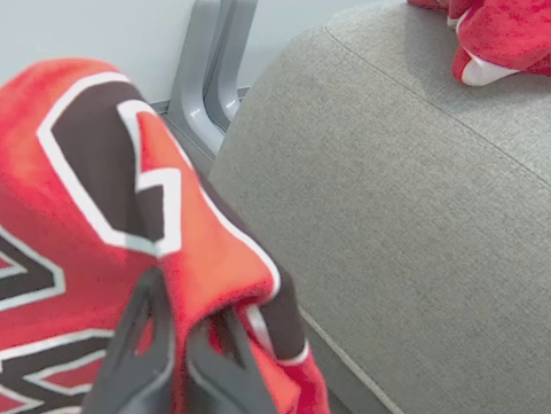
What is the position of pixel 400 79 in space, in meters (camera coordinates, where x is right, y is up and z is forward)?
(0.092, 0.096, 0.460)

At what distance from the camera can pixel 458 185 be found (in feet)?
1.389

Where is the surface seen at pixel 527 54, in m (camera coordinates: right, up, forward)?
(0.163, 0.099, 0.412)

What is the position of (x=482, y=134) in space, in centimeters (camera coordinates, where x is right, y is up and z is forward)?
(14.2, 4.9, 42.9)

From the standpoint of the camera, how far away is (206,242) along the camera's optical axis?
94 millimetres

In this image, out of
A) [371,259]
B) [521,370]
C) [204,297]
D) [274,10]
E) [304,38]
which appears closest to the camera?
[204,297]

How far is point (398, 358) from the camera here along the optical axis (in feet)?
1.537

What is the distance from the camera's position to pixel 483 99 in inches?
17.51

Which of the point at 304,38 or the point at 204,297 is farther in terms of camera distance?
the point at 304,38

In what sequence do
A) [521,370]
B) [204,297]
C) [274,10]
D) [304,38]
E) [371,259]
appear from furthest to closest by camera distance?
[274,10]
[304,38]
[371,259]
[521,370]
[204,297]

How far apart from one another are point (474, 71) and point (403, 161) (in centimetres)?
7.4

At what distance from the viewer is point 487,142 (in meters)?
0.426

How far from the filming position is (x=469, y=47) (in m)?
0.412

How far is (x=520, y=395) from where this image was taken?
1.342ft

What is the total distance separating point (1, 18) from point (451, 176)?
0.442m

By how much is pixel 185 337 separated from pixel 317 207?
1.321ft

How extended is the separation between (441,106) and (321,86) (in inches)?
3.69

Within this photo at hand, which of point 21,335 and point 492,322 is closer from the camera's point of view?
point 21,335

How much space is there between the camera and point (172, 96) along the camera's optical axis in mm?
790

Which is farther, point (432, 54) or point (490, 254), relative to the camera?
point (432, 54)

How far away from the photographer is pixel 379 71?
46.6 centimetres

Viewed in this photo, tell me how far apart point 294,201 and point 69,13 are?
32.7 cm

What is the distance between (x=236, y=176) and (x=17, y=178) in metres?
0.452
